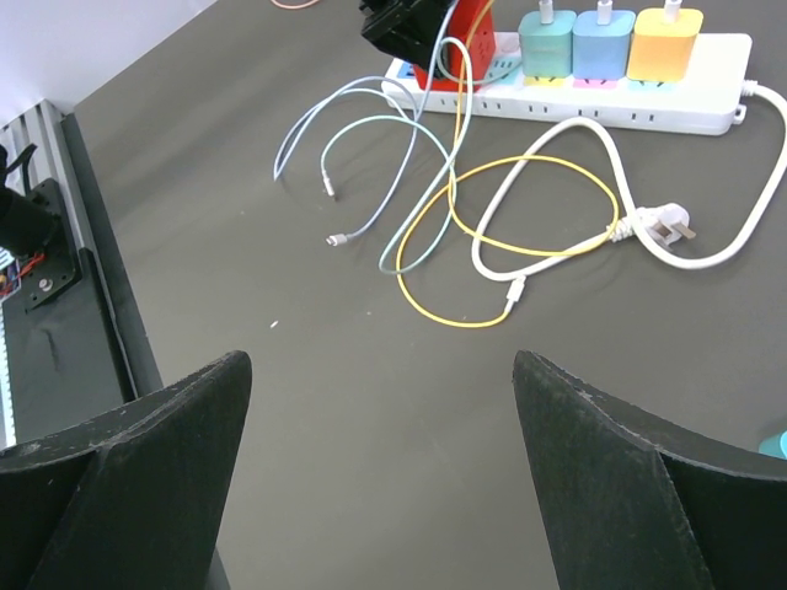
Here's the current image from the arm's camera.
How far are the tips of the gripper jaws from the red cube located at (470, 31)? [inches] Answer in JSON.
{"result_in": 13.5}
